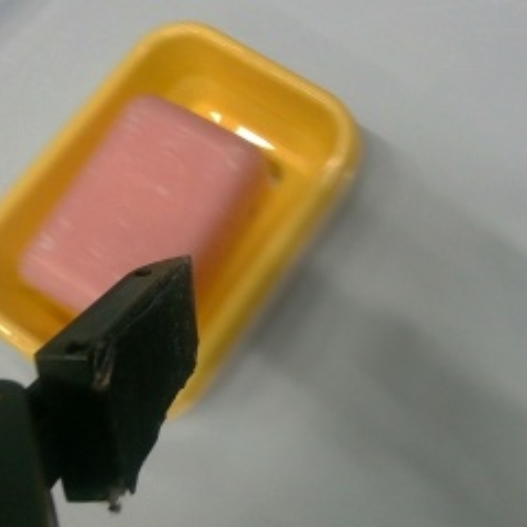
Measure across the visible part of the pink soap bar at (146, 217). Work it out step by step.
Real span: about 5.2 cm
Edge pixels: (78, 176), (213, 258)
Apparent span = sqrt((213 - 78)^2 + (258 - 176)^2) = 158 px
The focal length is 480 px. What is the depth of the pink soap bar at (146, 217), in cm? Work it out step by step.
Distance from the camera = focal length * real span / apparent span = 480 * 5.2 / 158 = 15.8 cm
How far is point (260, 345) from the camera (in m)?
0.182
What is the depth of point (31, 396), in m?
0.064
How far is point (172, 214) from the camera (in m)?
0.151
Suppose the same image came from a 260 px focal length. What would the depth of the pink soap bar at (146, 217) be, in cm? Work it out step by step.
Distance from the camera = focal length * real span / apparent span = 260 * 5.2 / 158 = 8.6 cm
